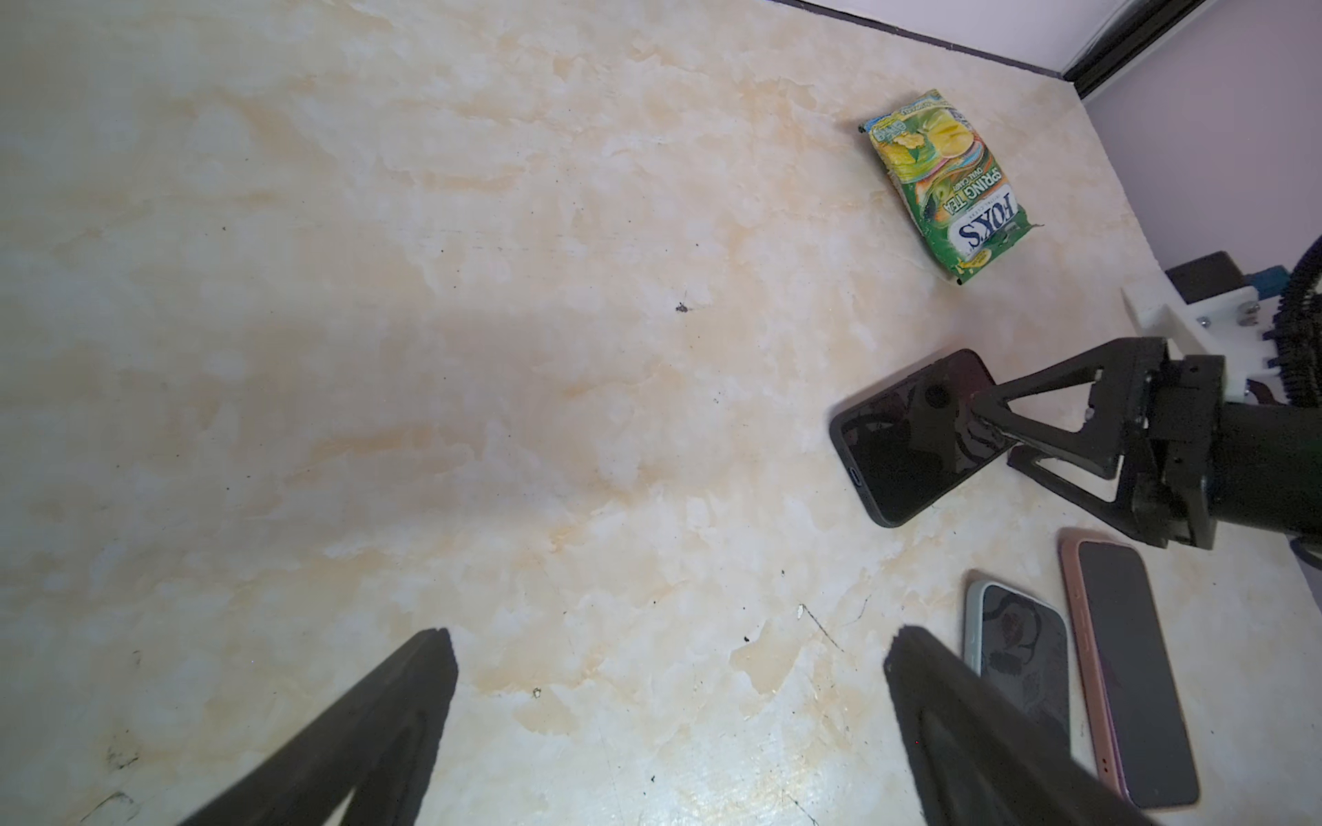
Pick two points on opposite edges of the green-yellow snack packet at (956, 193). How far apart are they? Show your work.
Actual span ≈ 14.1 cm
Endpoints: (905, 106), (994, 258)
Apparent span = √((994 − 905)² + (258 − 106)²) = 176 px
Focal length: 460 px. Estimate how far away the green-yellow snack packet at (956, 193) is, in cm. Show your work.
Depth = focal length × actual span ÷ apparent span = 460 × 14.1 ÷ 176 = 36.9 cm
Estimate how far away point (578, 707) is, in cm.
21.2
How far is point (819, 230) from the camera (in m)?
0.352
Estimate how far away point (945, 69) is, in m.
0.481
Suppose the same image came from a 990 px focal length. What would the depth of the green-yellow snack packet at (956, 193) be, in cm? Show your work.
Depth = focal length × actual span ÷ apparent span = 990 × 14.1 ÷ 176 = 79.3 cm
